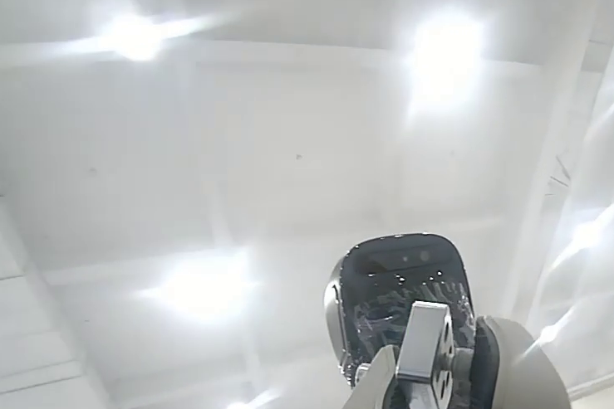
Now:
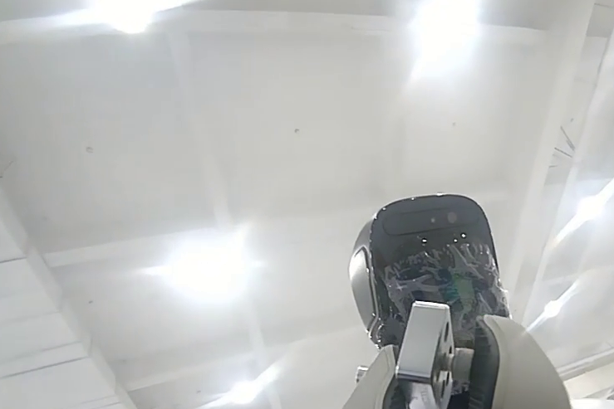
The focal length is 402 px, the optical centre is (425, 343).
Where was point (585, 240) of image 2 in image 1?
[581, 266]
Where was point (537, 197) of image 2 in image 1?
[533, 224]
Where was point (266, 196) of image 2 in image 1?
[265, 220]
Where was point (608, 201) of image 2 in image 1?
[604, 228]
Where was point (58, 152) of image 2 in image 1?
[61, 173]
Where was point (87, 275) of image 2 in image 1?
[85, 294]
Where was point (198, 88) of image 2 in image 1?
[202, 115]
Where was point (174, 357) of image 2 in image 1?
[168, 377]
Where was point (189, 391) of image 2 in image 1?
out of view
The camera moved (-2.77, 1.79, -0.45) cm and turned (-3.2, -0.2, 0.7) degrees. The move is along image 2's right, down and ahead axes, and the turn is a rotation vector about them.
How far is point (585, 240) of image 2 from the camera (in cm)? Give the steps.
Match in image 1: (581, 266)
Lens distortion: small
With the camera's turn undone = (581, 266) rotated by (3.2, 0.2, -0.7) degrees = (583, 240)
Disparity in x = 583 − 585 = -2 px, too small to triangulate
Depth ≈ 429.6 cm
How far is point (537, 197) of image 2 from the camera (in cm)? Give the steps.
Match in image 1: (533, 224)
Lens distortion: small
With the camera's turn undone = (533, 224) rotated by (3.2, 0.2, -0.7) degrees = (535, 198)
Disparity in x = 535 − 537 = -2 px, too small to triangulate
Depth ≈ 377.4 cm
